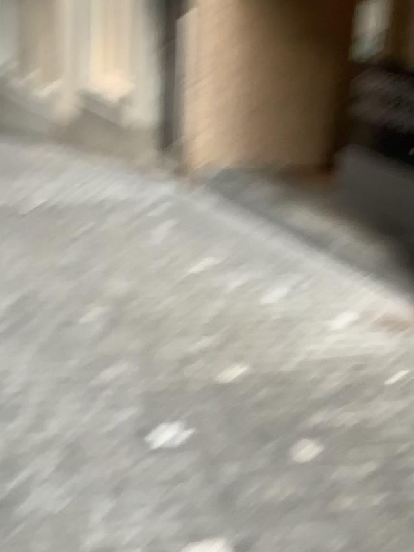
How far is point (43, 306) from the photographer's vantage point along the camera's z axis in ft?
15.8

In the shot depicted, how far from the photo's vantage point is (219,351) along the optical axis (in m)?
4.29

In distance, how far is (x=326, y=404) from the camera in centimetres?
375

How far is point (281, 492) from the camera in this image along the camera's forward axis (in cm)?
301

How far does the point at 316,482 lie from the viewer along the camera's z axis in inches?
122

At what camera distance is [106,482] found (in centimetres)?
305
